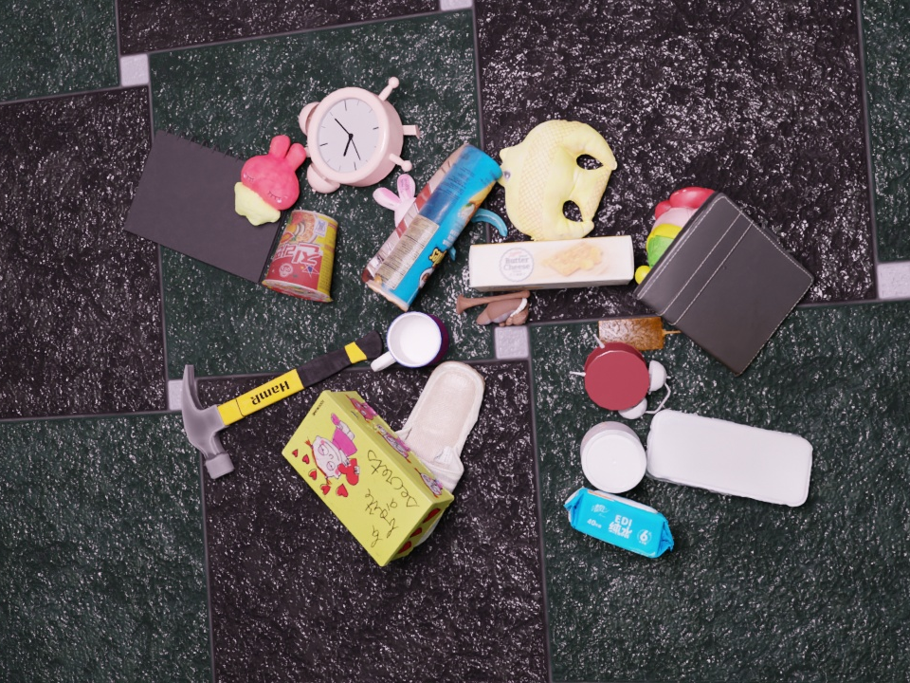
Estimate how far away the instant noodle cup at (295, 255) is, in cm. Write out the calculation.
Edge pixels: (318, 212), (295, 296)
True span across the line of sight ≈ 12.3 cm
Span in the image = √((318 - 295)² + (296 - 212)²) = 87 px
Focal length ≈ 870 px
Depth = focal length × true span / span in the image = 870 × 12.3 / 87 = 123.0 cm
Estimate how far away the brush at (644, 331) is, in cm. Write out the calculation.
Edge pixels: (597, 337), (680, 331)
True span across the line of sight ≈ 11.2 cm
Span in the image = √((680 - 597)² + (337 - 331)²) = 83 px
Depth = focal length × true span / span in the image = 870 × 11.2 / 83 = 117.4 cm
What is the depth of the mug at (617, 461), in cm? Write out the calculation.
Edge pixels: (613, 421), (613, 494)
True span across the line of sight ≈ 9.5 cm
Span in the image = 494 - 421 = 73 px
Depth = focal length × true span / span in the image = 870 × 9.5 / 73 = 113.2 cm
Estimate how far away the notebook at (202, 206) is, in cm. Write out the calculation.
Edge pixels: (139, 179), (277, 232)
True span across the line of sight ≈ 22.0 cm
Span in the image = √((277 - 139)² + (232 - 179)²) = 148 px
Depth = focal length × true span / span in the image = 870 × 22.0 / 148 = 129.3 cm
